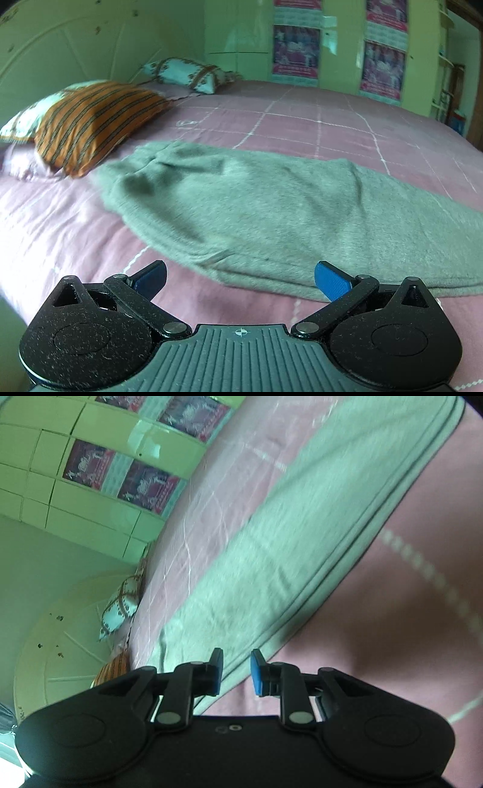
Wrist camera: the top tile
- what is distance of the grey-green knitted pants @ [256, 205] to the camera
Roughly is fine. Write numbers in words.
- twenty-six centimetres
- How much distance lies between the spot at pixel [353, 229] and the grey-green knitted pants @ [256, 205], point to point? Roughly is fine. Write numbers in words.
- twelve centimetres
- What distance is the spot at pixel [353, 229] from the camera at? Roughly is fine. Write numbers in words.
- twenty-three centimetres
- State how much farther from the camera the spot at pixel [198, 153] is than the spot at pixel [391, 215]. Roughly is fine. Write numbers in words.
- six centimetres
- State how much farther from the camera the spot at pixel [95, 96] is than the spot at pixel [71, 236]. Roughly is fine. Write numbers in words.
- eighteen centimetres
